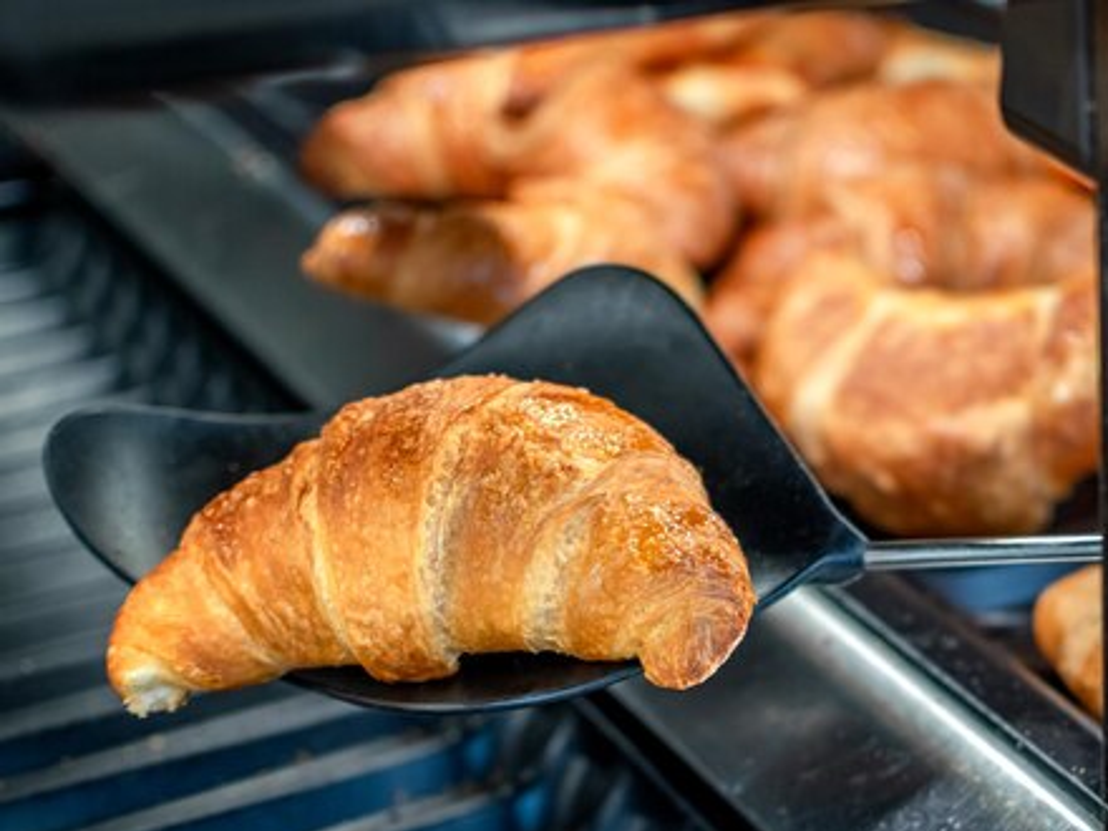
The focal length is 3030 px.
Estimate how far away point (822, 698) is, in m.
0.823
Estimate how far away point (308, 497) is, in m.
0.704
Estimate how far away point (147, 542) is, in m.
0.750
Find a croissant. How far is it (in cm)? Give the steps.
Position in the image: (441, 552)
Endpoints: (129, 598), (713, 517)
Apparent size = √((713 - 129)² + (598 - 517)²) = 590 px
Actual size ≈ 13.5 cm
Depth = focal length · actual size / apparent size = 3030 · 13.5 / 590 = 69.3 cm
